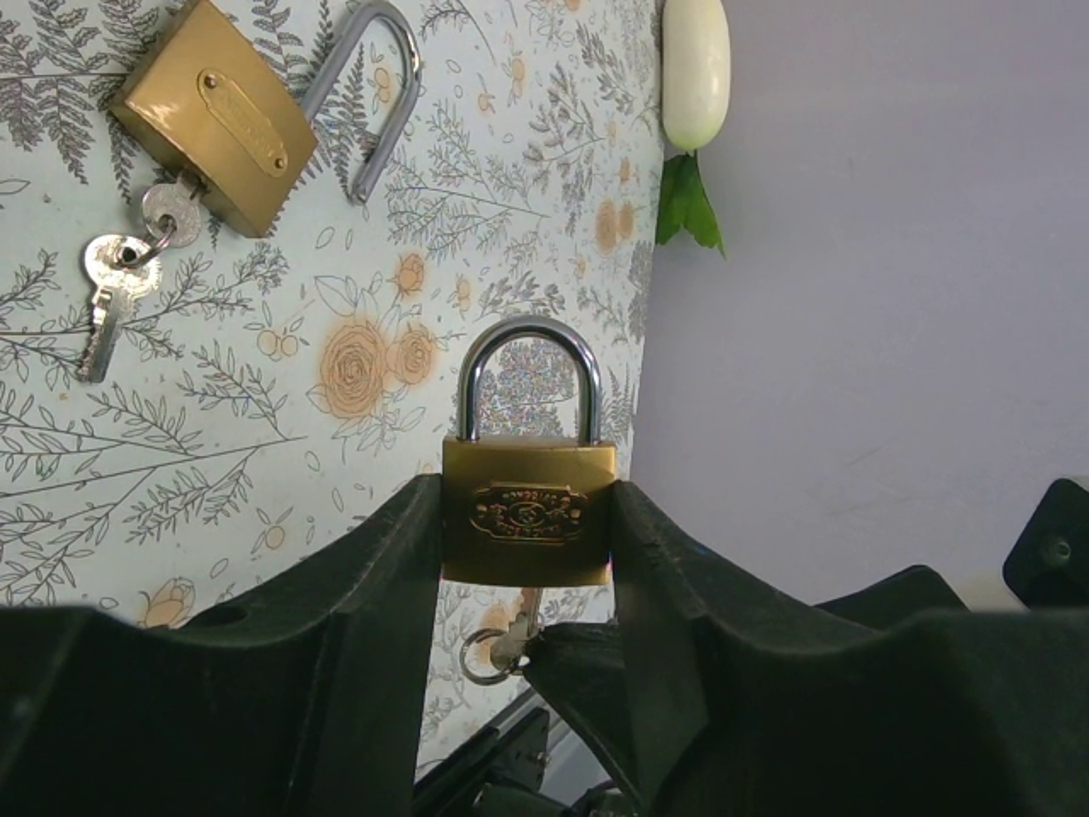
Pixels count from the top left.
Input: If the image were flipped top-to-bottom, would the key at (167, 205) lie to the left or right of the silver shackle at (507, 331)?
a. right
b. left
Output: b.
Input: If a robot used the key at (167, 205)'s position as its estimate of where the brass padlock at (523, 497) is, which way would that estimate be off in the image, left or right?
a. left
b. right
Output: a.
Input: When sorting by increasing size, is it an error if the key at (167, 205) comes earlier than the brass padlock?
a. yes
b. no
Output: b.
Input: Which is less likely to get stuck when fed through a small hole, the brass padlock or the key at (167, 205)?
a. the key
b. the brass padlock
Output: a.
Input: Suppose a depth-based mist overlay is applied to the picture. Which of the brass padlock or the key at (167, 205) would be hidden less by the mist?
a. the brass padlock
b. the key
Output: a.
